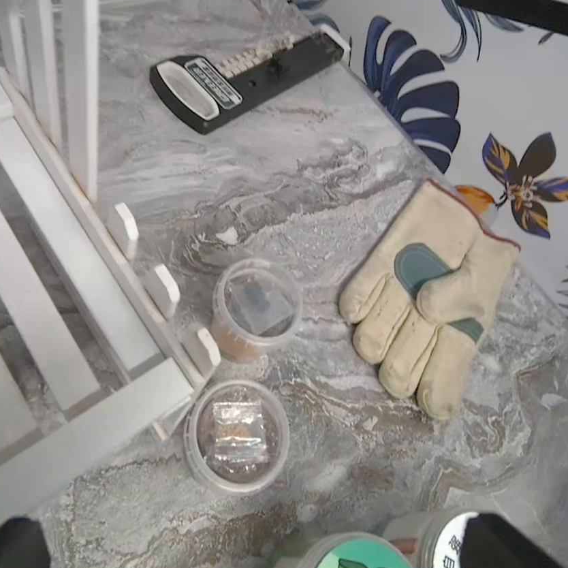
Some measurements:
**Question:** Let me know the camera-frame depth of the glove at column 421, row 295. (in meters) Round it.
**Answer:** 0.45 m

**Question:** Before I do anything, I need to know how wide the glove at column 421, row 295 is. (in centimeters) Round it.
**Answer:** 13 cm

